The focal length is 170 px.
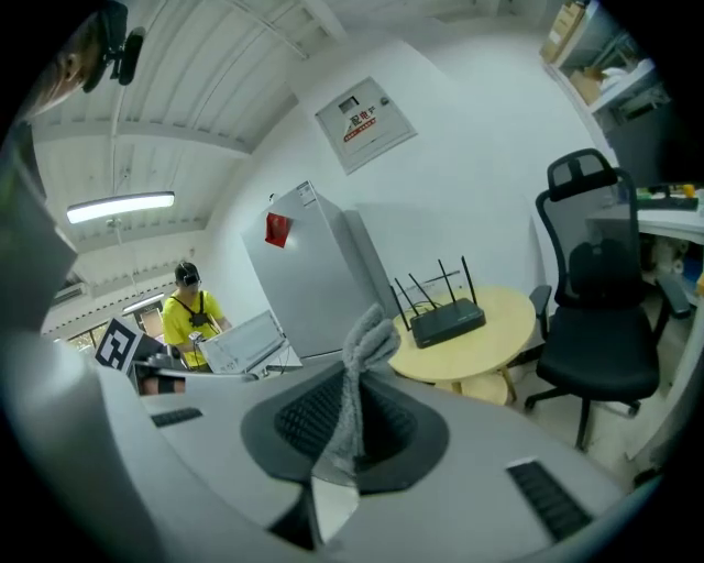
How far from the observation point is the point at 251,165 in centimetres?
151.7

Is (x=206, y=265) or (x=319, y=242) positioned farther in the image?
(x=206, y=265)

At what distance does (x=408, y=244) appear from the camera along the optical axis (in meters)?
0.925

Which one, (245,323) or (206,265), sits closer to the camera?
(245,323)

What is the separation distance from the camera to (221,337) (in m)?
0.723

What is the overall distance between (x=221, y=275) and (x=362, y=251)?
2428mm

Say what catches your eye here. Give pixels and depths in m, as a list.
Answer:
- grey cloth (360,370): 0.097 m

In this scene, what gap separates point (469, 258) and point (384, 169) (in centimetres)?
70.5

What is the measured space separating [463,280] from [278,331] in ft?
3.819

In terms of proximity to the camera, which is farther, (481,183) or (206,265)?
(206,265)

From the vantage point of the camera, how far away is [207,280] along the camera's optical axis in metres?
2.646

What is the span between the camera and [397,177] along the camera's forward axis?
0.851 meters

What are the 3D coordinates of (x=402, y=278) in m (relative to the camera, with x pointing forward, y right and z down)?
(0.988, 0.308, -0.001)

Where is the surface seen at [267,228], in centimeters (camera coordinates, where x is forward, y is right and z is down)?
(78.0, -43.0, -26.1)

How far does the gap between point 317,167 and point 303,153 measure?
229 millimetres

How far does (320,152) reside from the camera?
1125 mm

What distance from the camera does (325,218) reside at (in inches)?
28.90

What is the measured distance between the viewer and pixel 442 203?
79.4 centimetres
